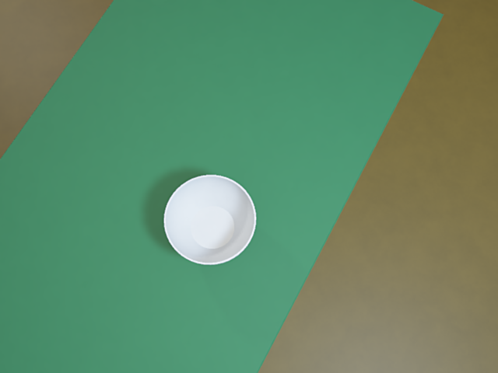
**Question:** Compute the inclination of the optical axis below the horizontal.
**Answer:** 73 degrees

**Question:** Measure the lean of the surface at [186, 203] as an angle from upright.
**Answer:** 36 degrees

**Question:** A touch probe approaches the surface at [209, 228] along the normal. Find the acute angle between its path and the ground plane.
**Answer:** 90 degrees

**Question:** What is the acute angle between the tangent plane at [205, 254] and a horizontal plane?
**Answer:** 50 degrees

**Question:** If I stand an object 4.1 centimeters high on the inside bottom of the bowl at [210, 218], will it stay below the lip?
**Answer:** yes

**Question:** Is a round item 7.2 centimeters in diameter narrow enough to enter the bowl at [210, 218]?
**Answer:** yes

